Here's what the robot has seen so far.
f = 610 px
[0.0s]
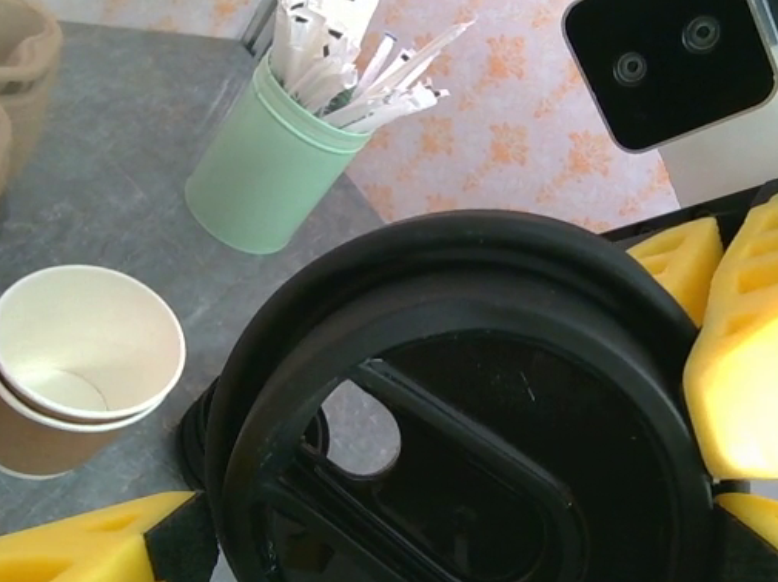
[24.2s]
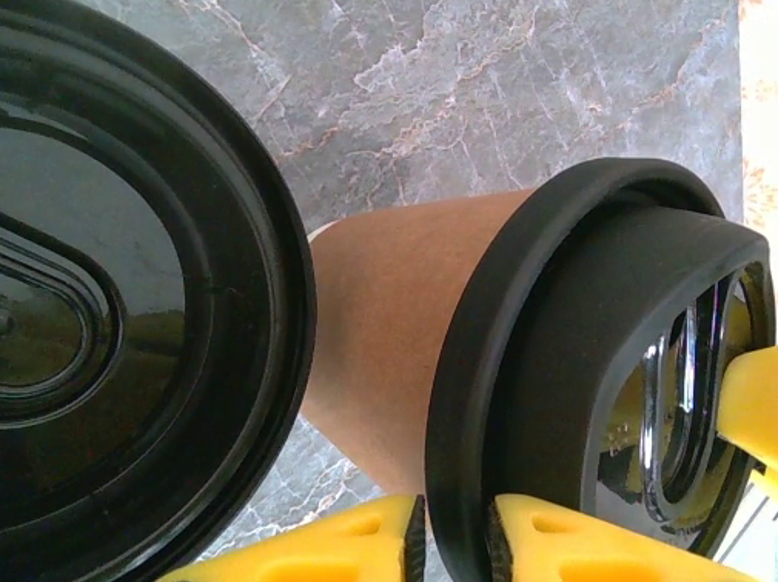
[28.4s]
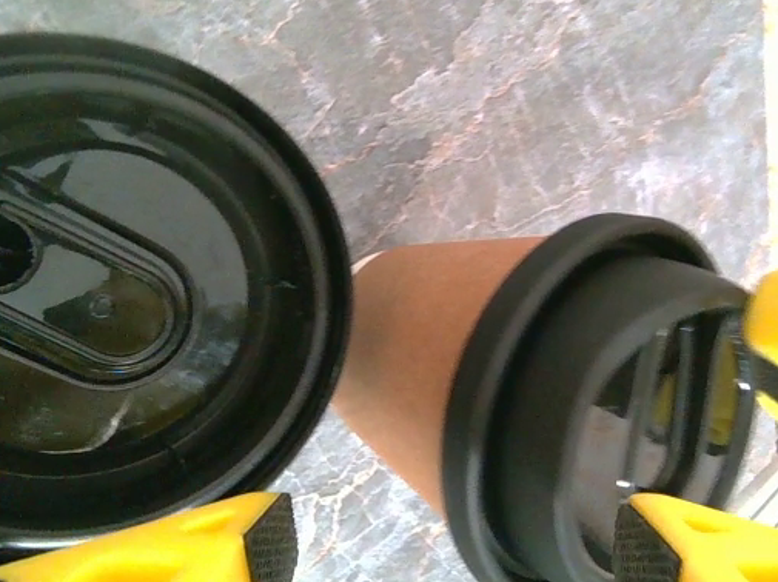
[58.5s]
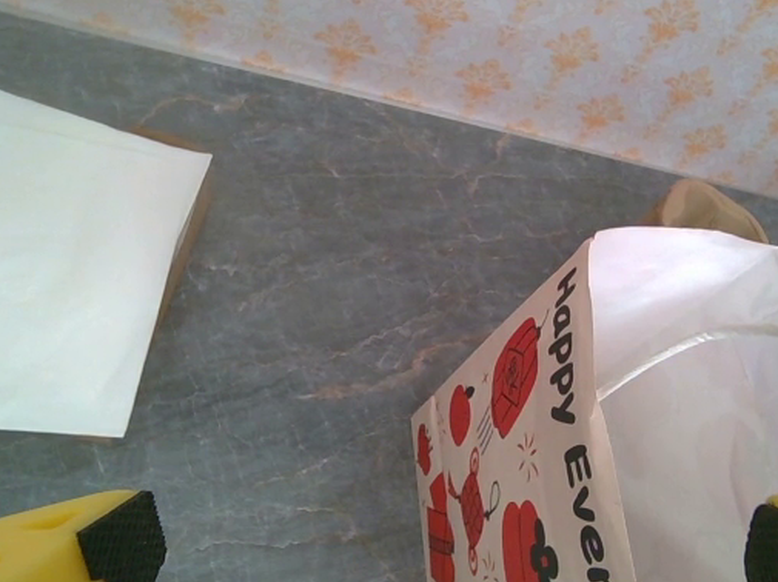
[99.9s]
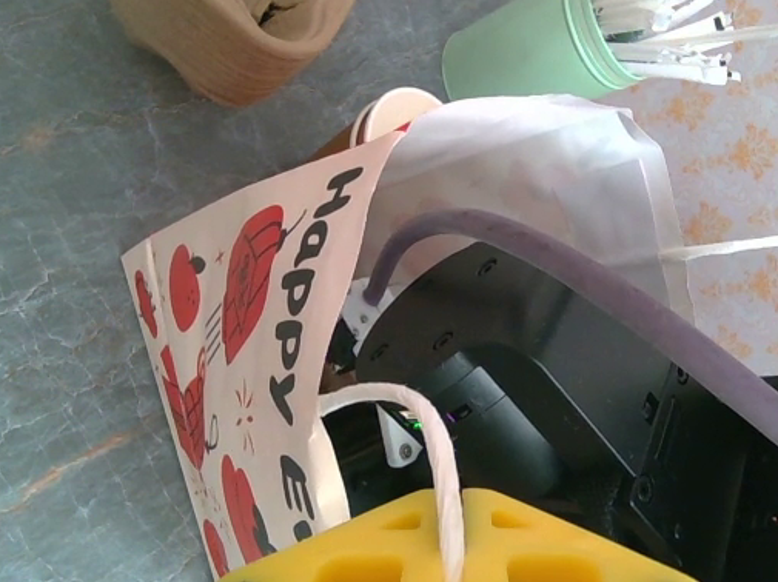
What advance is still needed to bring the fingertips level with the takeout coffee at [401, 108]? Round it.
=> I'd say 0.31 metres.
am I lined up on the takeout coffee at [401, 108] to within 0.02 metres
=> nope
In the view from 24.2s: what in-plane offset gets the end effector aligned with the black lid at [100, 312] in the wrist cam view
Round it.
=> Slide 0.06 metres left and 0.03 metres up.
